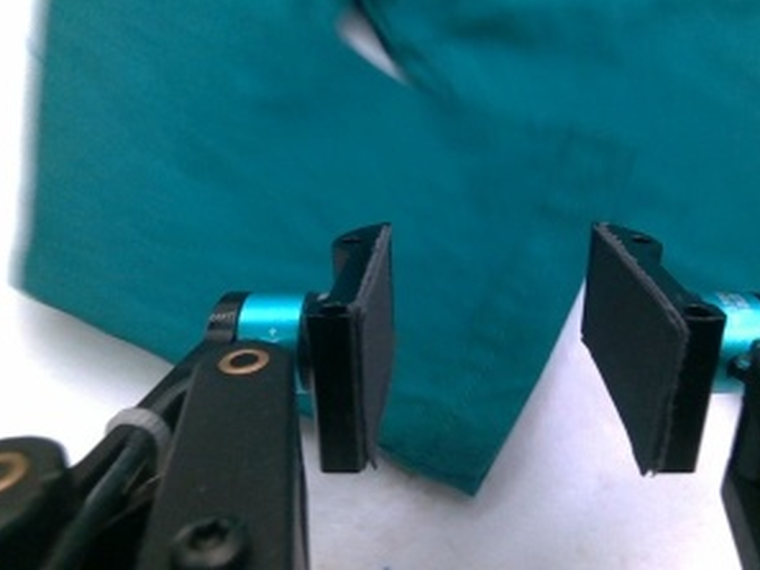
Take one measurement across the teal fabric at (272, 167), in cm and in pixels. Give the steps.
True size: about 16.8 cm
Opposite edges: (43, 64), (570, 301)
Apparent size = sqrt((570 - 43)^2 + (301 - 64)^2) = 578 px
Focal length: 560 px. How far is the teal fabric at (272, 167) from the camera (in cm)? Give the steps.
Depth = focal length * true size / apparent size = 560 * 16.8 / 578 = 16.3 cm
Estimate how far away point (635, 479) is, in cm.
12.5
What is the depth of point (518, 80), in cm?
18.1
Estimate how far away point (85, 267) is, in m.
0.14
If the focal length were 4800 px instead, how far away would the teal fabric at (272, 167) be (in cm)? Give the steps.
Depth = focal length * true size / apparent size = 4800 * 16.8 / 578 = 139.5 cm
